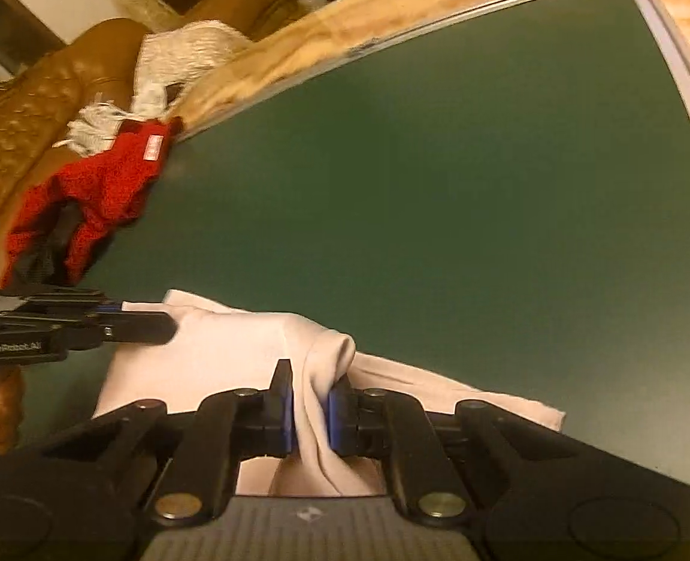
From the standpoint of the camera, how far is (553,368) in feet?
0.49

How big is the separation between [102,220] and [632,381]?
59.4cm

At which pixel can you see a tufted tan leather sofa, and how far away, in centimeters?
(27, 119), 129.2 centimeters

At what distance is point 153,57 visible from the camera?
53.35 inches

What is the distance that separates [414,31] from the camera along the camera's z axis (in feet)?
1.18

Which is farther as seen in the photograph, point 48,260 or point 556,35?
point 48,260

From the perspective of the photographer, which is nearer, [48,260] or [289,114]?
[289,114]

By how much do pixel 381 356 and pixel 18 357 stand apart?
207mm

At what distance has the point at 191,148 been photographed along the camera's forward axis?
1.711 ft

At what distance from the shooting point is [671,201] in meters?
0.15

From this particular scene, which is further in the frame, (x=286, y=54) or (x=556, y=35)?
(x=286, y=54)

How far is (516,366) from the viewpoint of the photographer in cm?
15.8

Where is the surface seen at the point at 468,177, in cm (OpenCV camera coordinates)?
(6.5, -5.4, 22.5)

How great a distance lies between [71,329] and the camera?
0.23 meters

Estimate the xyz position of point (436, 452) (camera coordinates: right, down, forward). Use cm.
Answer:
(1.6, 3.0, 7.3)

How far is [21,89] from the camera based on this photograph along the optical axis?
52.06 inches

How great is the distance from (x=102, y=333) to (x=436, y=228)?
20.6cm

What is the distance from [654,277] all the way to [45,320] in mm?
312
